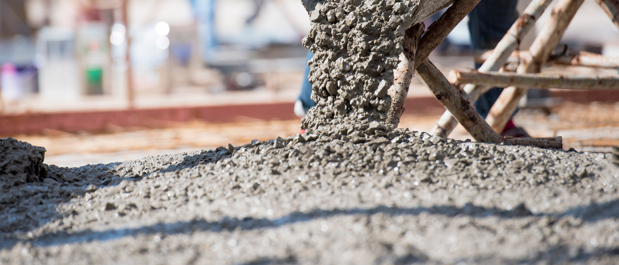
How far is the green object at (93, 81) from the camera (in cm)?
1647.9
